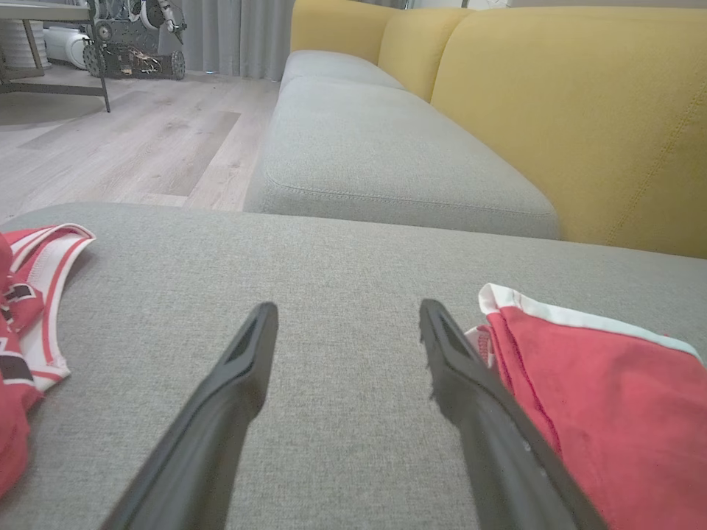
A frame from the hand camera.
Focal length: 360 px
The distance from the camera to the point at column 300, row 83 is 1.28 m.
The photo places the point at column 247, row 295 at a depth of 0.26 m.
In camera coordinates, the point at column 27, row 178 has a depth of 1.15 m.
